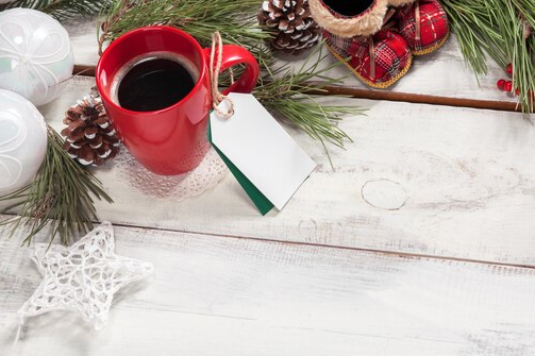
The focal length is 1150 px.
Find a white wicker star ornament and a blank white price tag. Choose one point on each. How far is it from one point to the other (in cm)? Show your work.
White wicker star ornament: at (82, 276), depth ~ 85.8 cm
Blank white price tag: at (260, 152), depth ~ 86.9 cm
Difference across the image ~ 16.1 cm
Depth difference = 86.9 - 85.8 = 1.1 cm
Total distance = sqrt(difference across the image**2 + depth difference**2) = sqrt(16.1**2 + 1.1**2) = 16.1 cm
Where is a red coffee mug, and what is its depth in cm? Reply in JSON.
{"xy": [177, 120], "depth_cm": 82.5}
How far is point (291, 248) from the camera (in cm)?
88.4
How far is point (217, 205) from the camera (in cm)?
89.9
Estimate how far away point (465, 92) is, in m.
0.936
